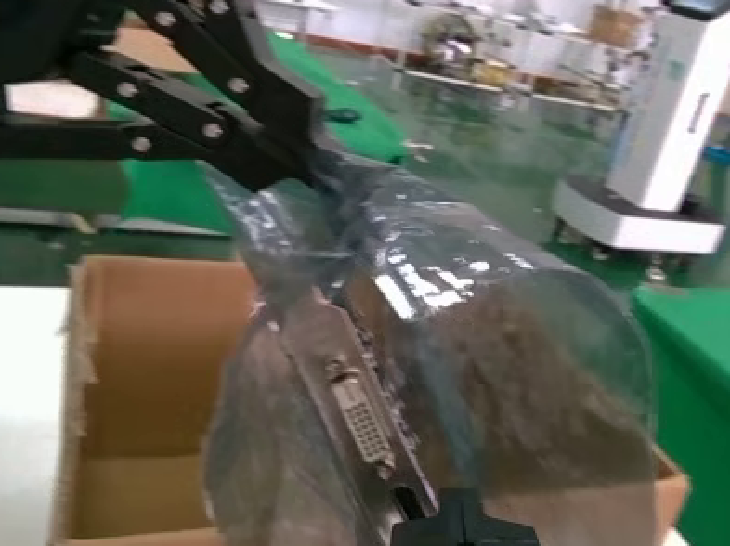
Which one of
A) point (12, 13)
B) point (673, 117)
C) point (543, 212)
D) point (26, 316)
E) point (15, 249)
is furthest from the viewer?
point (543, 212)

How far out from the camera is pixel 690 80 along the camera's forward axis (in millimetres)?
2793

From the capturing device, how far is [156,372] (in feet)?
1.703

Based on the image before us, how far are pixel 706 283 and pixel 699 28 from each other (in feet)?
3.652

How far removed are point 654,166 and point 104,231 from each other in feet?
7.019

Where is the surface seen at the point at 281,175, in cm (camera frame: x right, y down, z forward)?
(-2.5, -2.9, 21.8)

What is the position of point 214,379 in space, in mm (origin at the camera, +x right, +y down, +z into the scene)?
(-107, 76, 534)

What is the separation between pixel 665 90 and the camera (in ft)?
9.452

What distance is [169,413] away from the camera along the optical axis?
1.765 ft

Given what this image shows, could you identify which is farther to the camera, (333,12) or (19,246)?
(333,12)

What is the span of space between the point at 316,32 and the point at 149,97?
5428mm

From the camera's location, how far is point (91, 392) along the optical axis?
51.4 cm

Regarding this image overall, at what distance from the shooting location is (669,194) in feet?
10.013

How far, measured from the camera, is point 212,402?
542 millimetres

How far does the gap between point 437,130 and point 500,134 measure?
528 millimetres

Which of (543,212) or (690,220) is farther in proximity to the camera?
(543,212)

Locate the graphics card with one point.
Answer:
[376,429]

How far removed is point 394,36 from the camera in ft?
17.641
